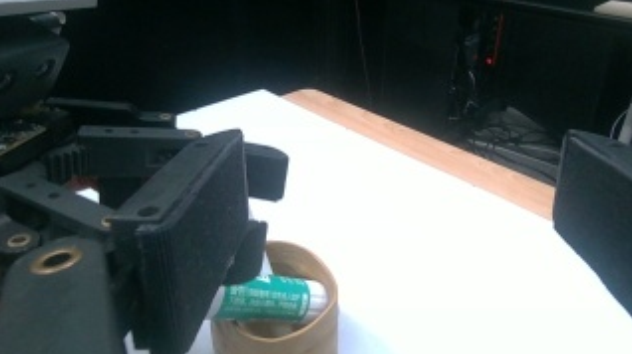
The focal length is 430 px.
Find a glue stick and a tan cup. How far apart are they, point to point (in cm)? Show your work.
Glue stick: at (275, 299), depth ≈ 23.7 cm
Tan cup: at (261, 343), depth ≈ 22.1 cm
Offset across the image ≈ 1.7 cm
Depth offset = 23.7 − 22.1 = 1.6 cm
Straight-line distance = √(offset across the image² + depth offset²) = √(1.7² + 1.6²) = 2.3 cm
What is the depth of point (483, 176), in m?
0.55
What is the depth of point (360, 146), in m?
0.57
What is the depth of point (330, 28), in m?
1.56
